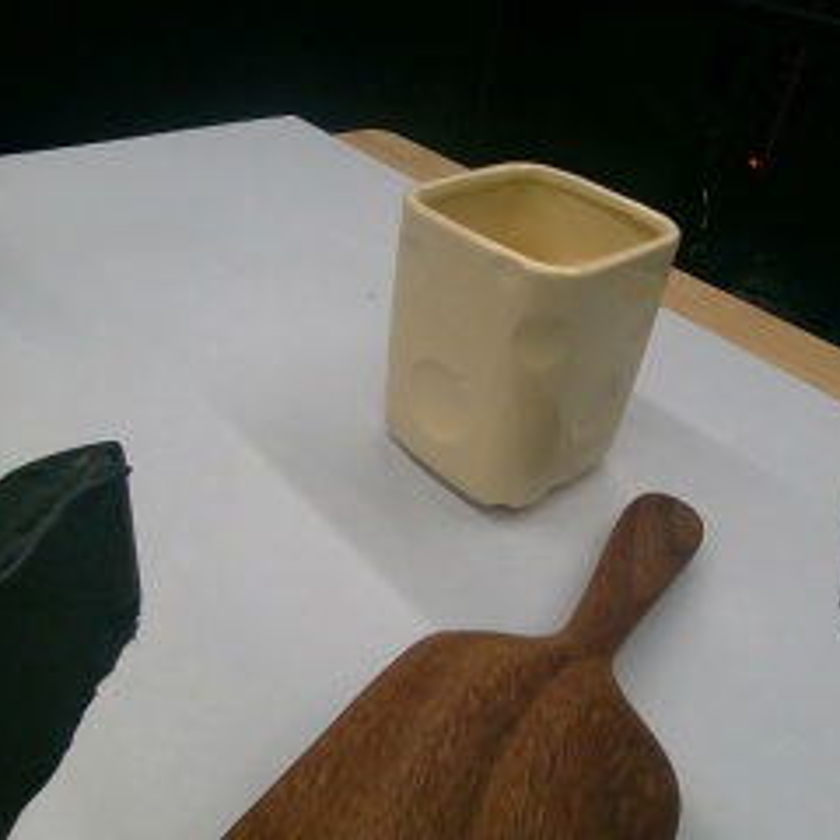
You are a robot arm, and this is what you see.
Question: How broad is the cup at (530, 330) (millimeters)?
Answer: The cup at (530, 330): about 98 mm.

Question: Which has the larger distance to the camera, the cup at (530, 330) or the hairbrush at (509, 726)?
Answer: The cup, by depth.

